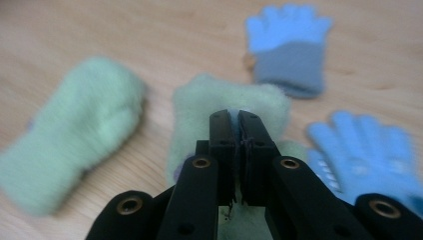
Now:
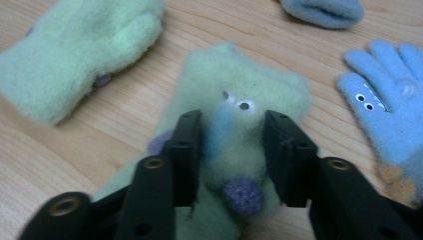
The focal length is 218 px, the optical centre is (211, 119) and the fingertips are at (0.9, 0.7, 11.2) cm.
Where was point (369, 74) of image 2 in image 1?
[327, 151]
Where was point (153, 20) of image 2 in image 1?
[130, 114]
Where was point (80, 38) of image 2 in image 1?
[70, 136]
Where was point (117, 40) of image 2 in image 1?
[101, 133]
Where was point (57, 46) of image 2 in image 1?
[51, 144]
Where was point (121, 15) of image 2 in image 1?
[104, 109]
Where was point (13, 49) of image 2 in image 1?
[15, 146]
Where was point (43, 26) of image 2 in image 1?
[41, 122]
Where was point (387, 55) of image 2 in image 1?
[345, 128]
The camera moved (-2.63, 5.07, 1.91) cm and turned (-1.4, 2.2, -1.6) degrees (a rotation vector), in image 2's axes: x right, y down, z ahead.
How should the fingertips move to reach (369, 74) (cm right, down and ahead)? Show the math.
Match in image 1: (327, 151)
Lens distortion: small
With the camera's turn undone = (327, 151) rotated by (1.4, -2.2, 1.6) degrees = (315, 148)
Disparity in y = 148 - 74 = 74 px
Pixels from centre = 148 - 119 = 29 px
Depth = (focal length * move down - pixels from centre * move ahead) / disparity = (218 * 5.07 - 29 * 1.91) / 74 = (1105.26 - 55.39) / 74 = 1049.87 / 74 = 14.2 cm
Right of the camera ~ 10.5 cm
Down from the camera ~ -3.0 cm
From the fingertips = (right, down, depth) - fingertips = (10.5, -3.0, 14.2) - (0.9, 0.7, 11.2) = (9.6, -3.7, 3.0) cm
Would the fingertips close on that exact spot? no
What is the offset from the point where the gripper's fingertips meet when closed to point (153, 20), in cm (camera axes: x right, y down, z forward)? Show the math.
Match in image 1: (130, 114)
Lens distortion: small
With the camera's turn undone = (130, 114) rotated by (1.4, -2.2, 1.6) degrees = (120, 106)
Disparity in y = 106 - 20 = 86 px
Pixels from centre = 106 - 119 = -13 px
Depth = (focal length * move down - pixels from centre * move ahead) / disparity = (218 * 5.07 - (-13) * 1.91) / 86 = (1105.26 - (-24.83)) / 86 = 1130.09 / 86 = 13.1 cm
Right of the camera = (x - centre x) * depth / focal length = (153 - 211) * 13.1 / 218 = -3.5 cm
Down from the camera = (y - centre y) * depth / focal length = (20 - 119) * 13.1 / 218 = -5.9 cm
From the fingertips = (right, down, depth) - fingertips = (-3.5, -5.9, 13.1) - (0.9, 0.7, 11.2) = (-4.4, -6.6, 1.9) cm
Would the fingertips close on that exact spot? no
